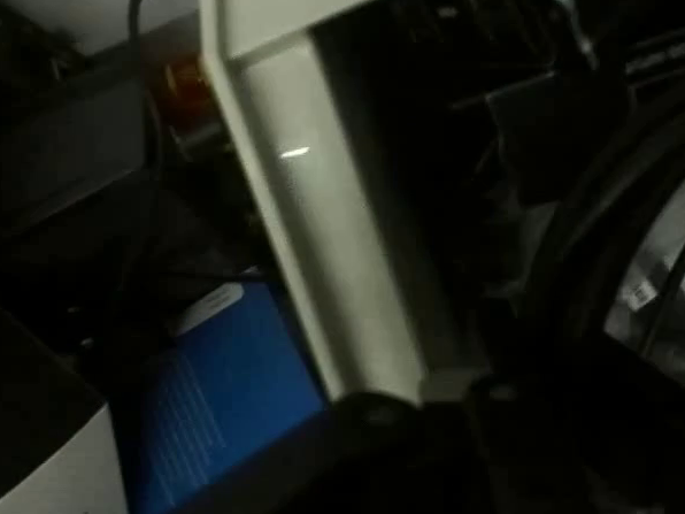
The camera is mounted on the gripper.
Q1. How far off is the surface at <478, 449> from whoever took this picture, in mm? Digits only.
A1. 105

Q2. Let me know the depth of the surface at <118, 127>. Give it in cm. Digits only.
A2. 26.1

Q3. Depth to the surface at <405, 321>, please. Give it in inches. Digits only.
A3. 6.6

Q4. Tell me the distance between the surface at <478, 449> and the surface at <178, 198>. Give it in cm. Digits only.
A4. 20.2

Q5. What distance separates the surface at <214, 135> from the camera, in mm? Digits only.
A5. 277

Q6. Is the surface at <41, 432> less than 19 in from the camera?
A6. yep

